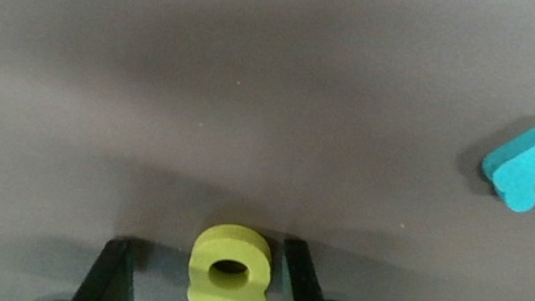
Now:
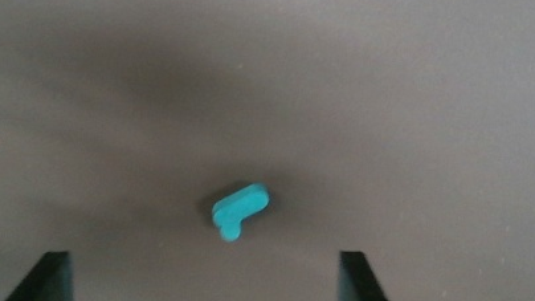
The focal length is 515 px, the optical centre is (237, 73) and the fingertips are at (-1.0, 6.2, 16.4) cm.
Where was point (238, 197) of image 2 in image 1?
[531, 142]
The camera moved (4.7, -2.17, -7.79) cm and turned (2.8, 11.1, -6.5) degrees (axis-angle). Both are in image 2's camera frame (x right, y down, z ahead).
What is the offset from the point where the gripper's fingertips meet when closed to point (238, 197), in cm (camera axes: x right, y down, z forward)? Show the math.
Same point in image 1: (531, 142)
Lens distortion: small
Without the rotation = (531, 142) rotated by (-2.8, -11.1, 6.5) degrees = (403, 186)
Disparity in x = 403 - 238 = 165 px
Pixels from centre = 403 - 237 = 166 px
Depth = (focal length × move right - pixels from centre × move ahead) / disparity = (515 × 4.7 - 166 × (-7.79)) / 165 = (2420.5 - (-1293.14)) / 165 = 3713.64 / 165 = 22.5 cm
Right of the camera = (x - centre x) × depth / focal length = (238 - 237) × 22.5 / 515 = 0.0 cm
Down from the camera = (y - centre y) × depth / focal length = (197 - 73) × 22.5 / 515 = 5.4 cm
From the fingertips = (right, down, depth) - fingertips = (0.0, 5.4, 22.5) - (-1.0, 6.2, 16.4) = (1.0, -0.8, 6.1) cm
Between the fingers? no
